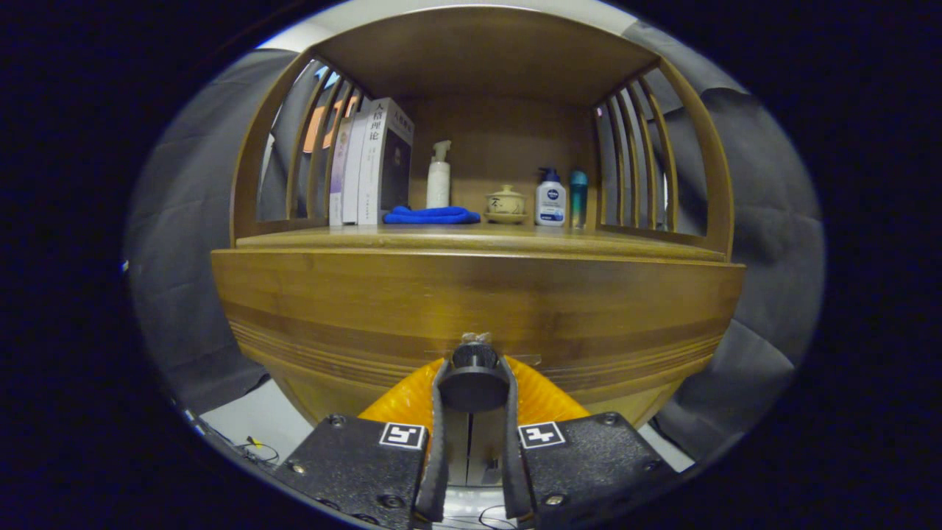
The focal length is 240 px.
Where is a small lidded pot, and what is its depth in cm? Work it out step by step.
Position in the image: (505, 202)
Edge pixels: (486, 204), (525, 204)
Size in pixels = 525 - 486 = 39 px
True size: about 7.4 cm
Distance = focal length * true size / size in pixels = 240 * 7.4 / 39 = 45.5 cm
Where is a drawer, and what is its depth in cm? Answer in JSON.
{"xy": [472, 324], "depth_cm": 14.6}
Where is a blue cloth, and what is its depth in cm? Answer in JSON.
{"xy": [430, 215], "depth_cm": 36.1}
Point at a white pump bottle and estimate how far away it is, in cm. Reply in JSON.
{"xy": [438, 177], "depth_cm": 44.1}
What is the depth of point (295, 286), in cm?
14.5
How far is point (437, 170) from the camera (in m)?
0.437
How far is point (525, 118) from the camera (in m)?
0.441
